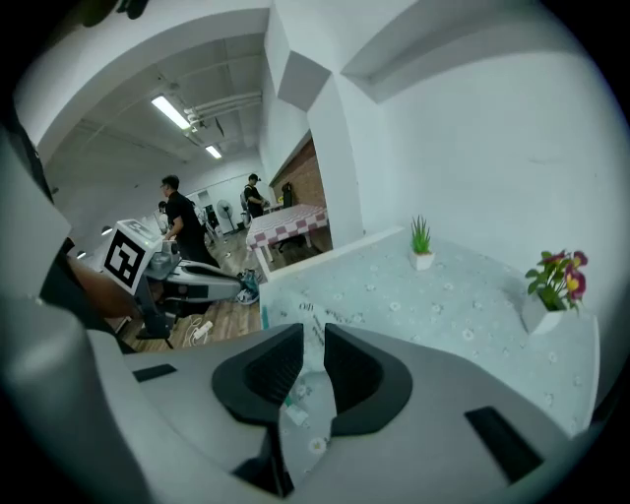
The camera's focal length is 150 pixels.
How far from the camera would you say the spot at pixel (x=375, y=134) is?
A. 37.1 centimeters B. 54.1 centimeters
B. 54.1 centimeters

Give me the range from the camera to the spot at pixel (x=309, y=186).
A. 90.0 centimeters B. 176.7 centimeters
B. 176.7 centimeters

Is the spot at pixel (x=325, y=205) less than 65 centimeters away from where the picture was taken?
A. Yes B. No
B. No

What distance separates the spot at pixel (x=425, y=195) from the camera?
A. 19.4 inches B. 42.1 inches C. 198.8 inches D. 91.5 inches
A. 19.4 inches

